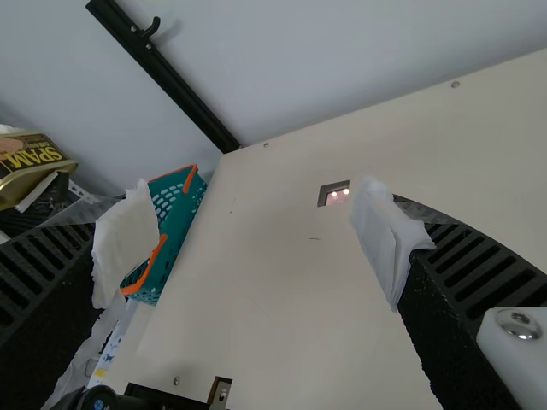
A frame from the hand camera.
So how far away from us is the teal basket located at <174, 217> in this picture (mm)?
807
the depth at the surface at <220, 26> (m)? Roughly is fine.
0.71
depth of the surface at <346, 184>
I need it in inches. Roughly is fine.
25
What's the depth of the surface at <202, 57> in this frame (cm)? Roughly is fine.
78
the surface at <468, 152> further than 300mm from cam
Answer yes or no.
yes
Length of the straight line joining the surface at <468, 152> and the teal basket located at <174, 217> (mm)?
625
